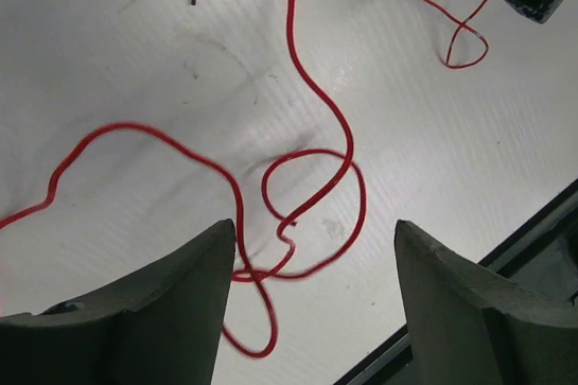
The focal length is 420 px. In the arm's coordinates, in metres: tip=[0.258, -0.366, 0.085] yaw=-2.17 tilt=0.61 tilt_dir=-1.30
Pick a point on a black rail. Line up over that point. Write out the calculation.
Black rail: at (571, 196)
Where the gripper would land: (254, 166)
Offset right in the picture: about 0.251 m
Offset up in the picture: about -0.065 m
Picture right, in the arm's axes = (cos(yaw), sin(yaw)) = (cos(-2.17), sin(-2.17)) = (-0.564, -0.826)
Picture up, in the arm's axes = (-sin(yaw), cos(yaw)) = (0.826, -0.564)
Move = offset right * picture right + offset up * picture up = 0.251 * (-0.564, -0.826) + (-0.065) * (0.826, -0.564) = (-0.195, -0.171) m
New position = tip + move = (0.258, -0.366) + (-0.195, -0.171) = (0.063, -0.537) m
Distance to move = sqrt((-0.195)^2 + (-0.171)^2) = 0.259 m
Lined up before moving (within 0.02 m)? 0.259 >= 0.02, so no
